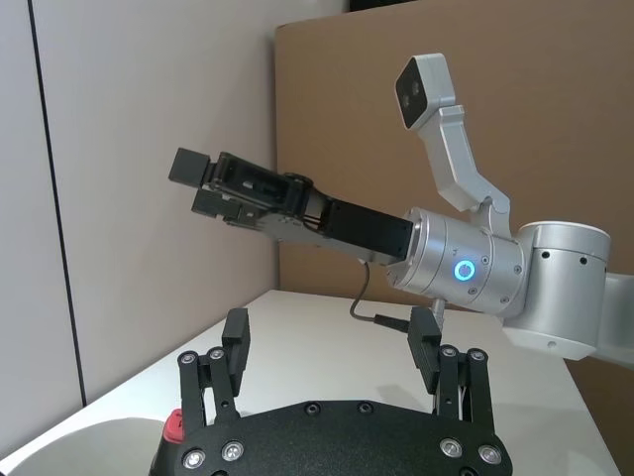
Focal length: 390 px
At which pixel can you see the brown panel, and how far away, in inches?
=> <556, 110>, 22.7 inches
